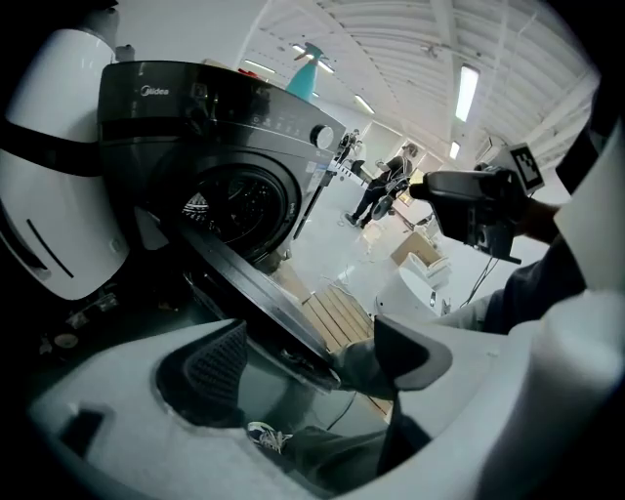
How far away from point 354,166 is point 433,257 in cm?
428.5

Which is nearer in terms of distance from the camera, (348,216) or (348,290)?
(348,290)

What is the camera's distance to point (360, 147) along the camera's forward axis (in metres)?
4.76

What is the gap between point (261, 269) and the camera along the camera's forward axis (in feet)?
2.48

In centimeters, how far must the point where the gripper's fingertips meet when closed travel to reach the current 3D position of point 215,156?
33.2

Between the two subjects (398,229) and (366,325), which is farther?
(398,229)

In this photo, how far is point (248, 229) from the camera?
0.61 m

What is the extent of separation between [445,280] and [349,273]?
1.30 m

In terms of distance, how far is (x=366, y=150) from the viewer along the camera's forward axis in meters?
5.00

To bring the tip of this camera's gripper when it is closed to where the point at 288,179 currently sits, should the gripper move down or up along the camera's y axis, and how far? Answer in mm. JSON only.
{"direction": "up", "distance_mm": 253}

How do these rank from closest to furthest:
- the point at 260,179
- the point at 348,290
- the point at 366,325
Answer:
the point at 260,179, the point at 366,325, the point at 348,290

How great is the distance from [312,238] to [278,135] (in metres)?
1.59

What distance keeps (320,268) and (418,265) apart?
1442mm

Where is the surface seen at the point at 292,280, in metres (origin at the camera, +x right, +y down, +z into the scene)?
(-0.128, 0.223, 0.963)

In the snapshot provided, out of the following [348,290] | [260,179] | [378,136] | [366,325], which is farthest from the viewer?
[378,136]

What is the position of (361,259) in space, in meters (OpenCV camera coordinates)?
(0.700, 0.168, 2.006)

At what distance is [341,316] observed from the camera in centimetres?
108.1

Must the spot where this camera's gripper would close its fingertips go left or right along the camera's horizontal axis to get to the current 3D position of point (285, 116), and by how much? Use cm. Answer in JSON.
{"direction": "left", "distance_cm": 6.4}

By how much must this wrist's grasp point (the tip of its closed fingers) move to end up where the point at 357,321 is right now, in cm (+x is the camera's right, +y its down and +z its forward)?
(38.1, 57.8, 103.4)

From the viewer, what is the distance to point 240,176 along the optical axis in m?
0.31

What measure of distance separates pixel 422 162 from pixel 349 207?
12.863 ft

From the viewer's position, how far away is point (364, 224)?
2.73 meters

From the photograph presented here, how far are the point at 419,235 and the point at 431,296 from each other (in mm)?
1200

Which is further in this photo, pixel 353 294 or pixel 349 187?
pixel 349 187

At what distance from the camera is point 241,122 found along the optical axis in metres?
0.21

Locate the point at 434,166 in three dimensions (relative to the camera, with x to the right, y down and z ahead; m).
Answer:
(4.217, -2.794, 3.863)

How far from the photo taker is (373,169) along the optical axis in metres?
5.07
